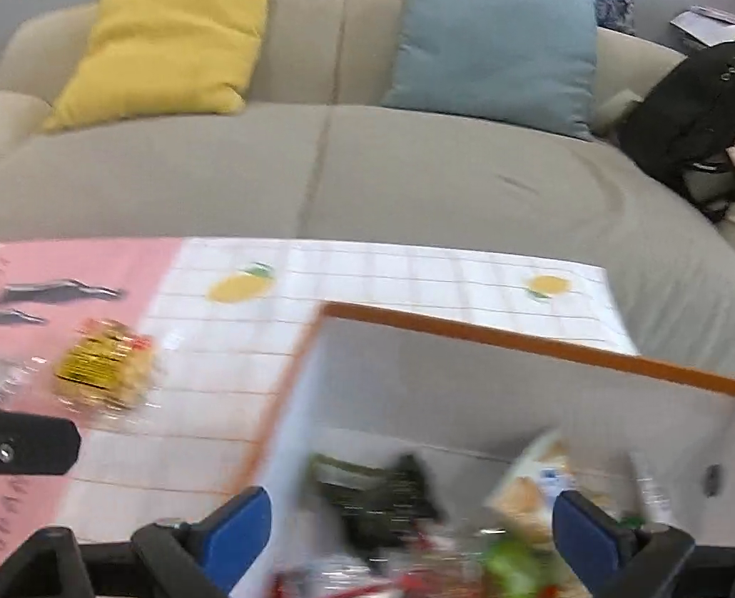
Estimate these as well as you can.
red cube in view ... N
the spot at (90, 168) camera distance ... 787 millimetres
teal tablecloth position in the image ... can't see any teal tablecloth
viewer distance to the spot at (352, 160) ... 844 millimetres
the sofa @ (422, 173)-the spot at (144, 9) closer to camera ... the sofa @ (422, 173)
